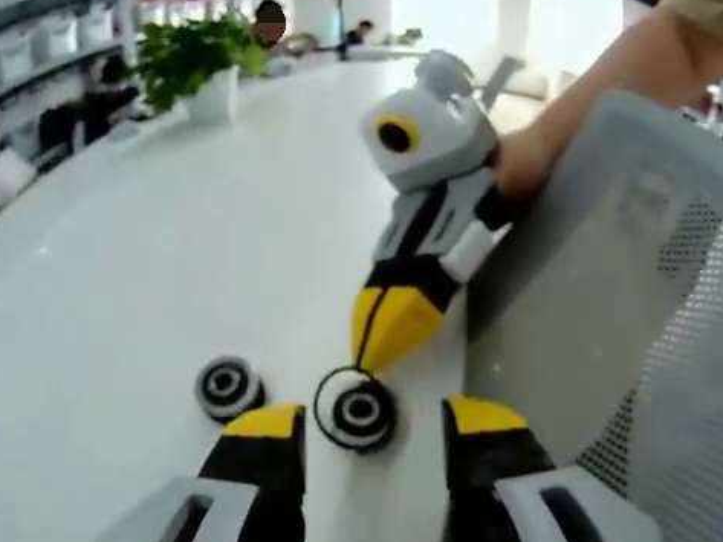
nearer item, point (179, 296) vs point (407, 298) = point (407, 298)
depth order point (312, 211) vs point (132, 61) - farther = point (132, 61)
point (254, 394) z distance from camera (mm) = 170
distant one of point (427, 61), point (283, 60) = point (283, 60)
